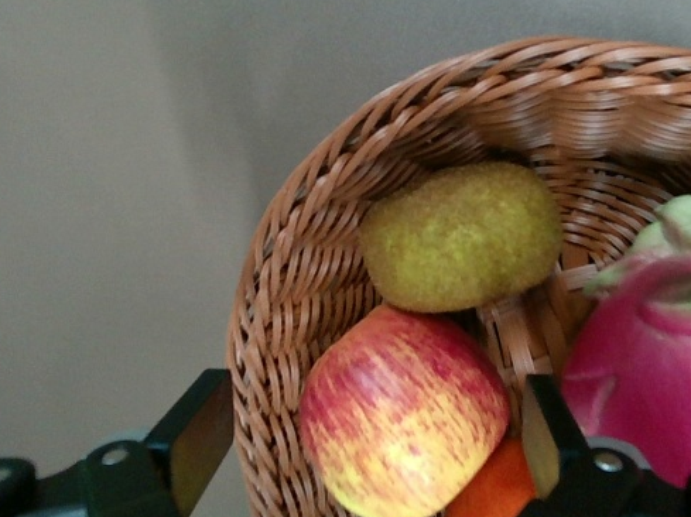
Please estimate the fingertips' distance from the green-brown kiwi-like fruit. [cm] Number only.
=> 5.9
